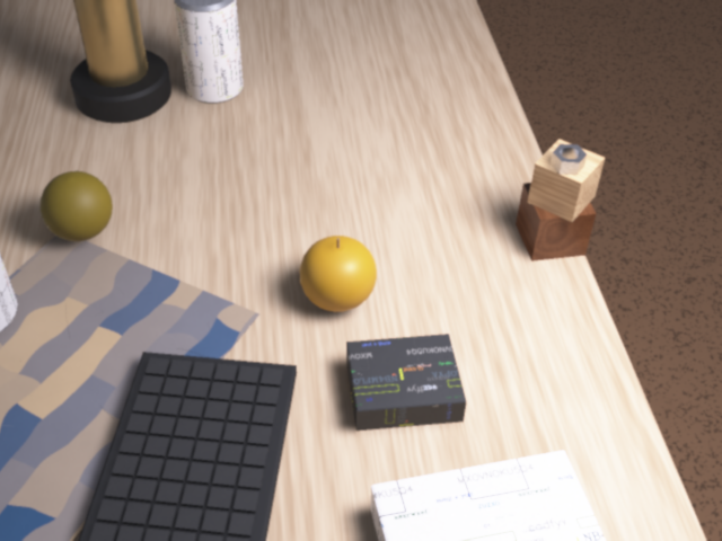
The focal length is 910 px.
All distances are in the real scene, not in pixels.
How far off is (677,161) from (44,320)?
5.241 feet

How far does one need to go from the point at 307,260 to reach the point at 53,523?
291 millimetres

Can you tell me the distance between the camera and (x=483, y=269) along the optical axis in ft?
2.775

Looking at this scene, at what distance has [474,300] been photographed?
81.8cm

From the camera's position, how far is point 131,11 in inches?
37.31

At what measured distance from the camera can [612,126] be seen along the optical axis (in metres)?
2.112

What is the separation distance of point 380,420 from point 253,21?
0.649 m

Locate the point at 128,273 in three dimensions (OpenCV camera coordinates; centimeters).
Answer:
(-21.6, 0.3, 83.3)

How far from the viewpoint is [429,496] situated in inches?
25.19

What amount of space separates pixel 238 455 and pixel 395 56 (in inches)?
23.72

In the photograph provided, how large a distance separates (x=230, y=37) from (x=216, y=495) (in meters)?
0.533

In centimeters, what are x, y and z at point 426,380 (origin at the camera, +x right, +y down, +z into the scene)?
(5.2, 8.7, 71.8)

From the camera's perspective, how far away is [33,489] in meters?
0.669

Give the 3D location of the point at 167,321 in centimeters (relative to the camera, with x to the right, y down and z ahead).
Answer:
(-17.0, 4.5, 79.1)

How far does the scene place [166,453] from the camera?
67.8cm

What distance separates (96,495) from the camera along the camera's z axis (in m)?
0.651

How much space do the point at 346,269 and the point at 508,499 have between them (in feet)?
0.765

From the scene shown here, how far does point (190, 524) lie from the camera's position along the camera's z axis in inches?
24.93
